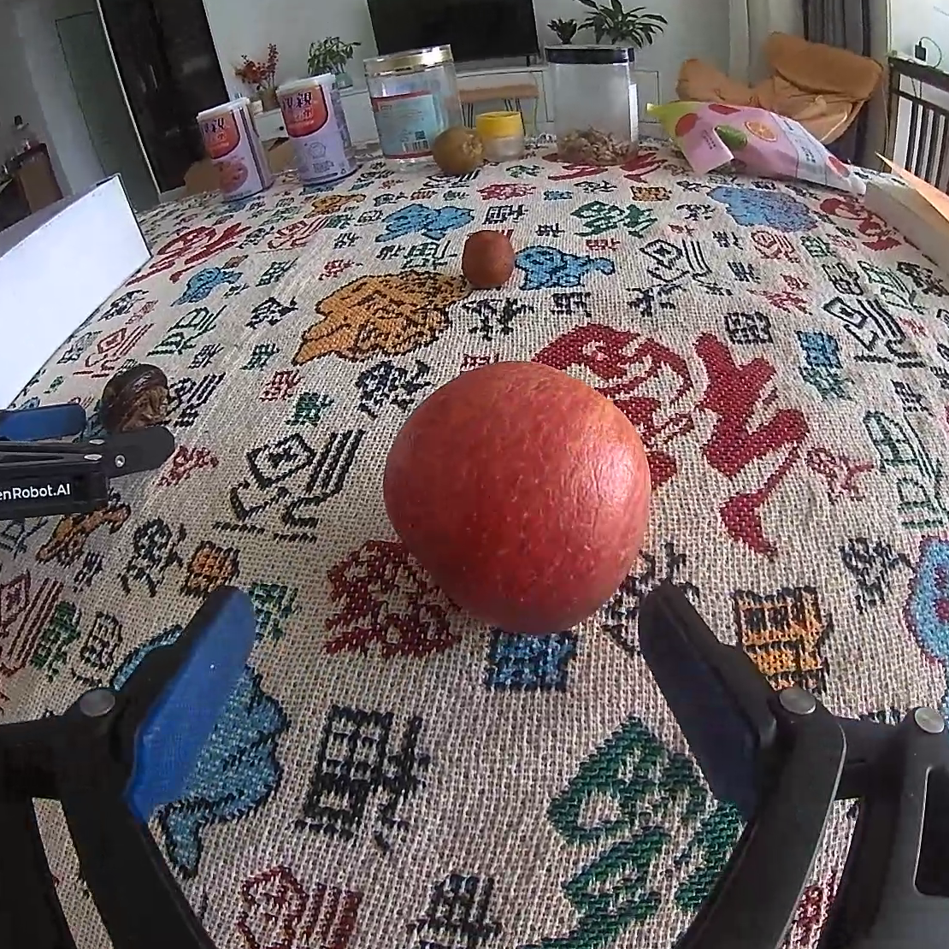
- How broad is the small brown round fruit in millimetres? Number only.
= 29
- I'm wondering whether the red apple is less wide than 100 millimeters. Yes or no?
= Yes
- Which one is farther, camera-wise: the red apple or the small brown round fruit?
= small brown round fruit
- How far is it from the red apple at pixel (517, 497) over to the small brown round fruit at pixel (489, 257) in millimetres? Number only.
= 190
